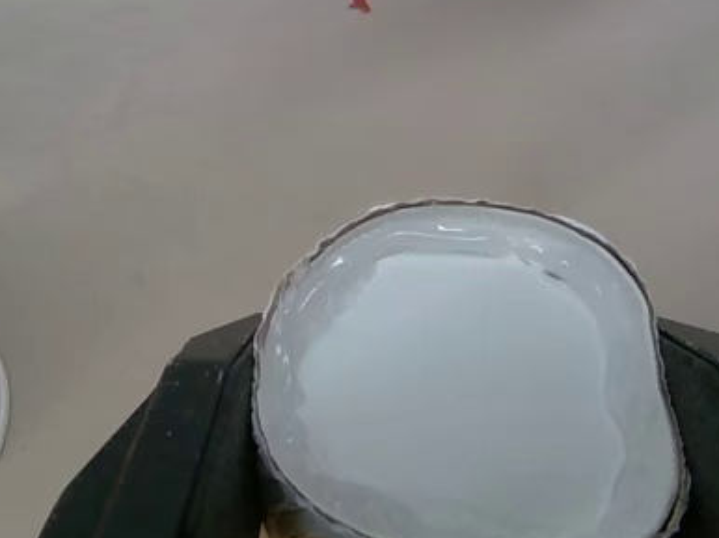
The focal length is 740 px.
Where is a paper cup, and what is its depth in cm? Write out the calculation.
Location: (464, 419)
Edge pixels: (265, 466), (682, 466)
Size in the image = 682 - 265 = 417 px
Physical size ≈ 4.4 cm
Depth = focal length × physical size / size in the image = 740 × 4.4 / 417 = 7.8 cm
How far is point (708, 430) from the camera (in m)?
0.076
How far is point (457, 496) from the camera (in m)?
0.075
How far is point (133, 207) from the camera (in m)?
0.197
